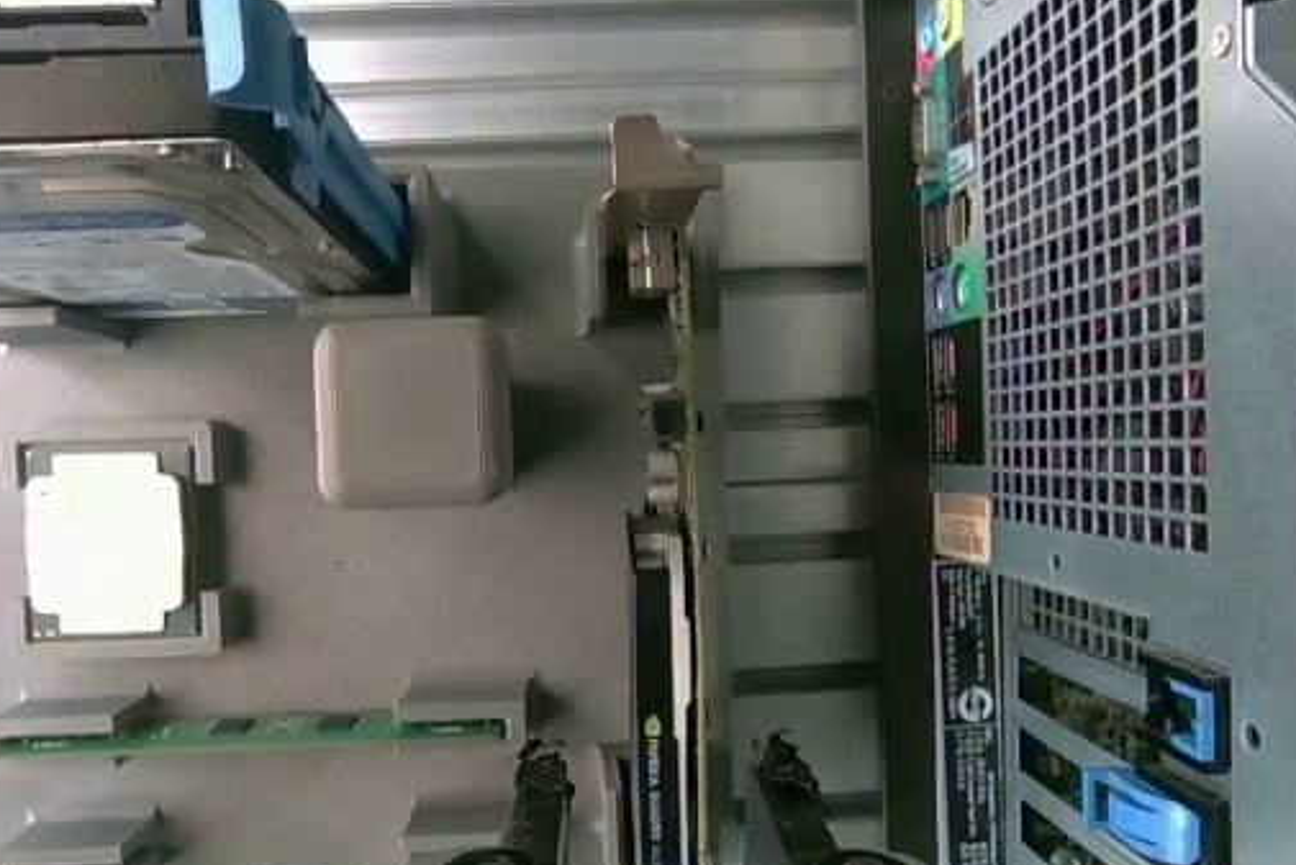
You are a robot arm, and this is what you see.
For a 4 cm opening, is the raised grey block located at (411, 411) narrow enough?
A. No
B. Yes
B
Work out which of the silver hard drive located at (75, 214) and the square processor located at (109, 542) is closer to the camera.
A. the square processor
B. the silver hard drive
B
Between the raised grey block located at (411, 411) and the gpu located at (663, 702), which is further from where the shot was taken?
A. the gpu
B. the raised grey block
A
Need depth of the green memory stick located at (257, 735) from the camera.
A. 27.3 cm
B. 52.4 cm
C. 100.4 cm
A
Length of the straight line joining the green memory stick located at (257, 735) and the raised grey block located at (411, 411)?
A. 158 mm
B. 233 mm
A
